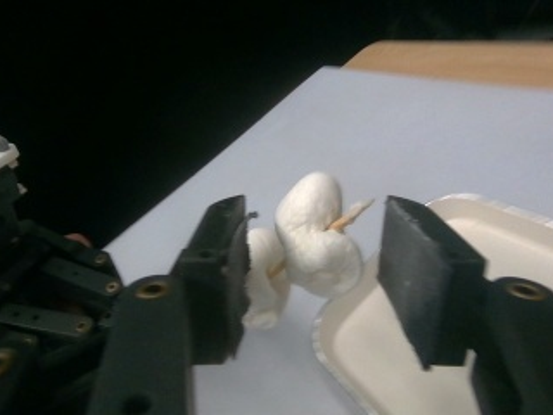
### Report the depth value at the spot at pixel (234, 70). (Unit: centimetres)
~104.5 cm.

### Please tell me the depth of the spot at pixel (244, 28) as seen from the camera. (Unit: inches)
~40.5 in.

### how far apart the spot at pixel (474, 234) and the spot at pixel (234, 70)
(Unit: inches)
~36.4 in.

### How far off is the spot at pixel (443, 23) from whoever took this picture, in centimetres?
~136.3 cm.

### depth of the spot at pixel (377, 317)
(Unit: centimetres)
~24.6 cm.

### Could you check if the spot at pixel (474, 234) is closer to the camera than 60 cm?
Yes.

